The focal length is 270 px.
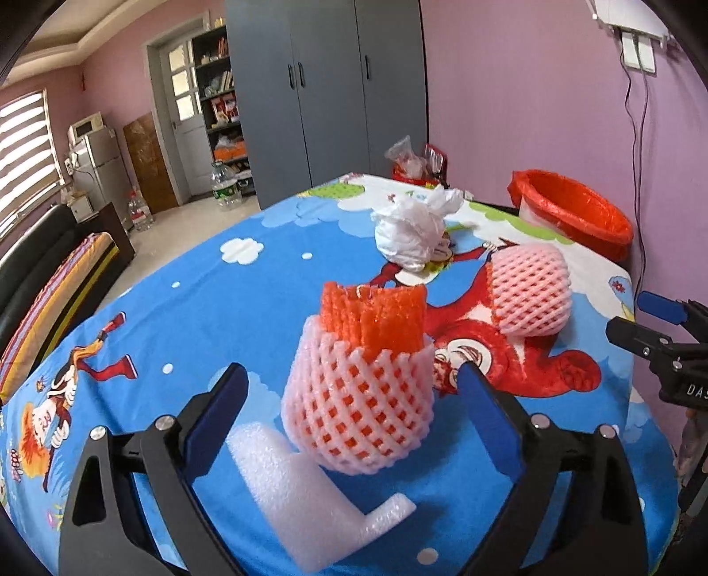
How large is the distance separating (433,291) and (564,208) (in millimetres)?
499

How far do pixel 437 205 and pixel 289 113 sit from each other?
5.226 ft

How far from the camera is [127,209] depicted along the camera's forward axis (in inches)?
86.86

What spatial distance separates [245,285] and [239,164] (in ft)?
7.605

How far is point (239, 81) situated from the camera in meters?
1.217

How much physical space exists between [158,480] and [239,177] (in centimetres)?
250.5

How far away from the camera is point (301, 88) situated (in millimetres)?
1314

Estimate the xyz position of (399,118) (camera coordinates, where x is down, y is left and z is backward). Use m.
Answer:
(-1.112, -0.302, -1.486)

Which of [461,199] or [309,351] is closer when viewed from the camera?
[309,351]

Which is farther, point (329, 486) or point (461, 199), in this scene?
point (461, 199)

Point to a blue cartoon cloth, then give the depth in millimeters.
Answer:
(177, 310), 278 millimeters

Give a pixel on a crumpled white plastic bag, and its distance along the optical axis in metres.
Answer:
[414,231], 0.264 metres

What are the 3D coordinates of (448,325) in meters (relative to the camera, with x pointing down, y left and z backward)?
(0.030, -0.084, -0.228)

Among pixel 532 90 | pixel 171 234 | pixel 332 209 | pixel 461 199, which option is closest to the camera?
pixel 461 199

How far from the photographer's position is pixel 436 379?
191 mm

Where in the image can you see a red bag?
(575, 213)

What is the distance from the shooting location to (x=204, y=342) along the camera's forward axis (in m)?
0.239

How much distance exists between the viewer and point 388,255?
0.928 feet

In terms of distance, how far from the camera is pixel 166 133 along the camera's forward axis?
210.8cm

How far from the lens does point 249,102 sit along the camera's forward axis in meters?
1.326
